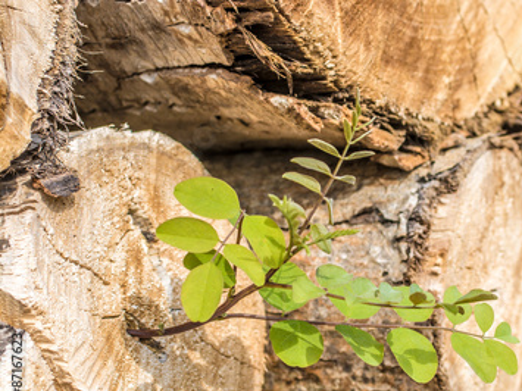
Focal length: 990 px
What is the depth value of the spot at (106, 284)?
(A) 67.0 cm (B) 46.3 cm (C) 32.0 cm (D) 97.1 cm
B

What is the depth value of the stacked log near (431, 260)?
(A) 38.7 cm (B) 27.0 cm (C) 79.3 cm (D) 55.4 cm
D

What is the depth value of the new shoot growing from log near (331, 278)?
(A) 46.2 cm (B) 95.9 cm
A

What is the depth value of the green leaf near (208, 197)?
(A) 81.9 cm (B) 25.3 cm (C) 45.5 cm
C

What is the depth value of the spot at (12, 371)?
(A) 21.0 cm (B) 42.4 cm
B

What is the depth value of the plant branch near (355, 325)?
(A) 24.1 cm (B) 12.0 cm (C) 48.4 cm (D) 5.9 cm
C

